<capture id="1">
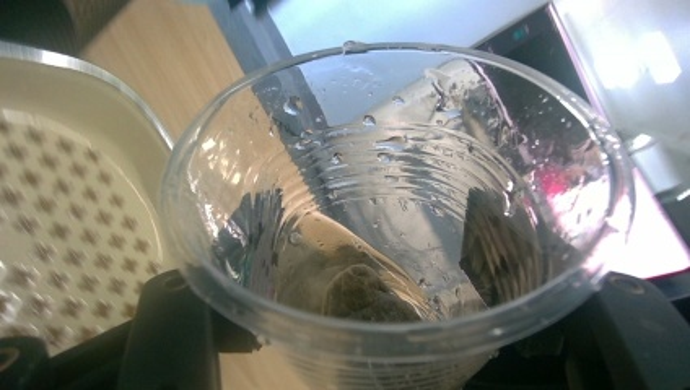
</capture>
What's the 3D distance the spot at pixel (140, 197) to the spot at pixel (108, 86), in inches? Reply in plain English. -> The distance is about 2.3 inches.
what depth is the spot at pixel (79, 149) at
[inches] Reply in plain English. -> 6.8 inches.
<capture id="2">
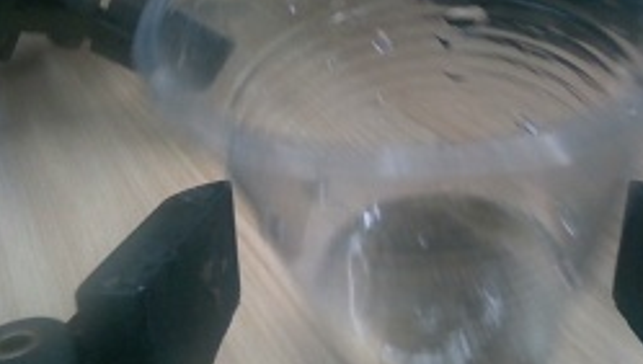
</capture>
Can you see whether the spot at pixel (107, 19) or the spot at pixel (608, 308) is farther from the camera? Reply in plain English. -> I'd go with the spot at pixel (107, 19).
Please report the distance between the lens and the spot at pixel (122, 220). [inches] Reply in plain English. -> Somewhere near 7.4 inches.
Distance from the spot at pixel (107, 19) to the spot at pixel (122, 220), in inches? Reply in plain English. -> It's about 2.5 inches.
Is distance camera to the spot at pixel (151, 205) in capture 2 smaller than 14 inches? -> yes
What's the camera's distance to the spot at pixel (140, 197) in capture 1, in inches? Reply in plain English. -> Approximately 7.4 inches.
